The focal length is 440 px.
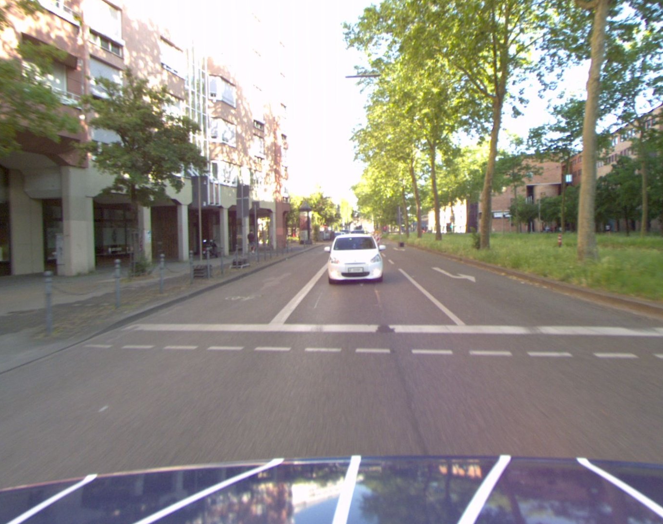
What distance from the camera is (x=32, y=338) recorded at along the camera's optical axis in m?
7.94

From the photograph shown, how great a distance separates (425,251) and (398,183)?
28215 millimetres

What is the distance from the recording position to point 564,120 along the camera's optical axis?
3406 cm

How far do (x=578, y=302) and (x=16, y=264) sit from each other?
773 inches

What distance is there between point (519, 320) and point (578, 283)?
11.1 ft

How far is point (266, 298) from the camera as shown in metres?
11.8

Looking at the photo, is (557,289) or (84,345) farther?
(557,289)

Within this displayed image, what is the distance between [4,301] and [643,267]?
1636cm

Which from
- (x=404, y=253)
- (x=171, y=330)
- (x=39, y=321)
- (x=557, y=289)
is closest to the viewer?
(x=171, y=330)

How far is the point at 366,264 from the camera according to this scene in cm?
1278

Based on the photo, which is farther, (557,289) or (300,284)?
(300,284)

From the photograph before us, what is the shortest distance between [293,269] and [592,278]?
12.9 m

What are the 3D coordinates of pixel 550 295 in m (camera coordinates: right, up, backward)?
(5.17, -0.77, -10.12)

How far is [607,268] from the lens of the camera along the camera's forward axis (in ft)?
35.4

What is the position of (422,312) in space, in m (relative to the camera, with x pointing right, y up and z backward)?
(1.83, -0.98, -8.70)

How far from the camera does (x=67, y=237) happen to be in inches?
675

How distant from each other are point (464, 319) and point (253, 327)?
12.6 feet

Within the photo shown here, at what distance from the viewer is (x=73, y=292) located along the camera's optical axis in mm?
13331

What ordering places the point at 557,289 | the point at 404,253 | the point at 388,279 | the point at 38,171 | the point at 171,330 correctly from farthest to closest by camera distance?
the point at 404,253, the point at 38,171, the point at 388,279, the point at 557,289, the point at 171,330

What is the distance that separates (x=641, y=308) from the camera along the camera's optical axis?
288 inches

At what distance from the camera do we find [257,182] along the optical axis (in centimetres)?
3367

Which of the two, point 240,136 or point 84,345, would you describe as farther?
point 240,136

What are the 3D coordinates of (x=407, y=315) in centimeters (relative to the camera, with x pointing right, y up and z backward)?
(150, -102, -851)
